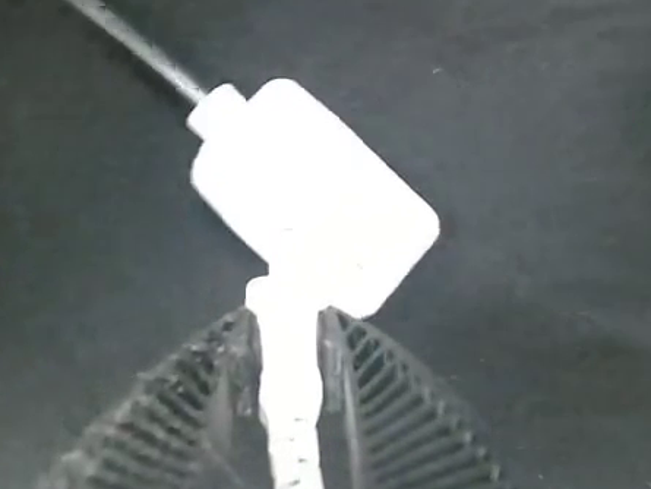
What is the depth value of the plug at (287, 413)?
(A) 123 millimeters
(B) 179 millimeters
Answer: (A)
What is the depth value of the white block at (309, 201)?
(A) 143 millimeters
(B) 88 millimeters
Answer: (A)
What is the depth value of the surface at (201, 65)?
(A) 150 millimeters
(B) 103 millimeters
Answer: (A)
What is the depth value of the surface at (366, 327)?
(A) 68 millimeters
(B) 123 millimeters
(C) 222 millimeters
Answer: (B)
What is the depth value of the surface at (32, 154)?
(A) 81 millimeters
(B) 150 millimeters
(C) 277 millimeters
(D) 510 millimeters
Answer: (B)
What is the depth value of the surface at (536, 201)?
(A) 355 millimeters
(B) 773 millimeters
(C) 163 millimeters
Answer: (C)
